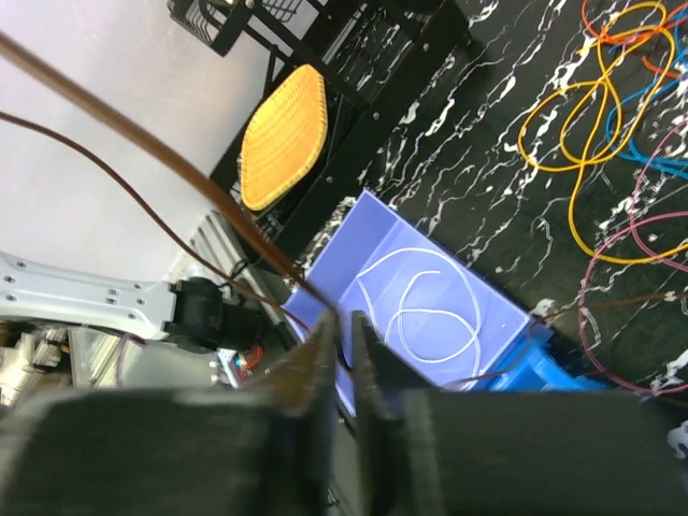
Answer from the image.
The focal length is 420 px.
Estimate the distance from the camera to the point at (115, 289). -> 18.2 in.
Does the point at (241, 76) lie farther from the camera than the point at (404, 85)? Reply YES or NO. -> YES.
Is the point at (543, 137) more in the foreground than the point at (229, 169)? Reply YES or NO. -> YES.
